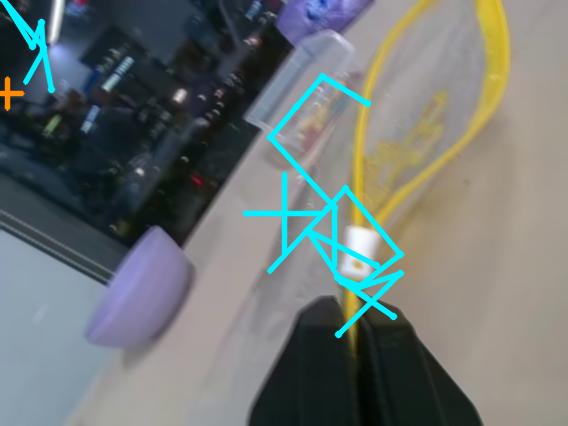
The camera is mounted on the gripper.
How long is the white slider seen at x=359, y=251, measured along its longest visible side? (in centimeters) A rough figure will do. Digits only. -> 1
